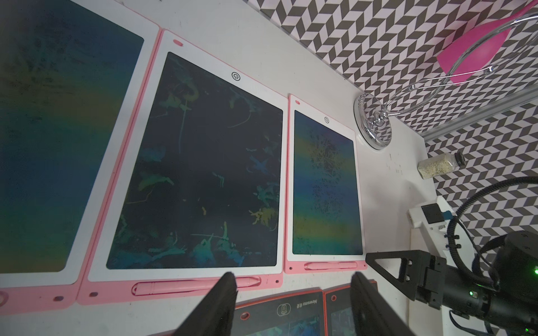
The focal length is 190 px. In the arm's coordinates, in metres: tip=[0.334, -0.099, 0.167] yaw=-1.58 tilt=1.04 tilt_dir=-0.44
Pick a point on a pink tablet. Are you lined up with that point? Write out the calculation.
Pink tablet: pixel (324, 218)
Where the gripper would land if lowered vertically: (203, 276)
Gap right in the image ≈ 0.186 m
Gap up in the image ≈ 0.081 m
Image right, in the arm's axes = (cos(yaw), sin(yaw)) = (cos(-1.58), sin(-1.58)) = (-0.009, -1.000)
Image up, in the arm's axes = (-sin(yaw), cos(yaw)) = (1.000, -0.009)
Move = gap right × image right + gap up × image up = 0.186 × (-0.009, -1.000) + 0.081 × (1.000, -0.009) = (0.079, -0.187) m
Target = tip + move = (0.334, -0.099) + (0.079, -0.187) = (0.413, -0.286) m
Distance to move = √(0.079² + (-0.187)²) = 0.203 m
Lined up (within 0.02 m)? 0.203 ≥ 0.02, so no
